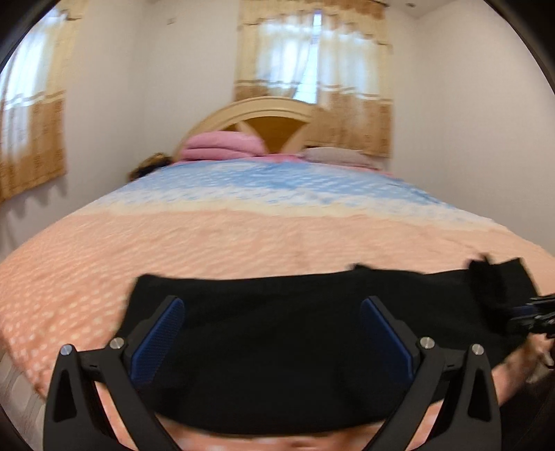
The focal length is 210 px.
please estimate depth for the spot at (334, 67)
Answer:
~1.428 meters
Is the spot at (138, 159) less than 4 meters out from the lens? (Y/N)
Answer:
Y
